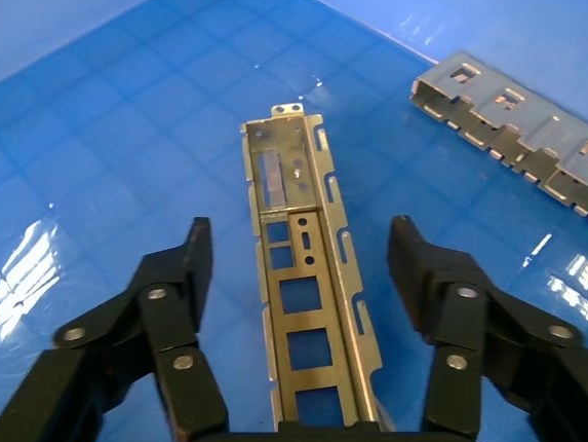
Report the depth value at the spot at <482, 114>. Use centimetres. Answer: Approximately 20.2 centimeters.
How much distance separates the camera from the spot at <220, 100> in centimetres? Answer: Around 23.7 centimeters.
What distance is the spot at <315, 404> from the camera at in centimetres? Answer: Around 15.3 centimeters.
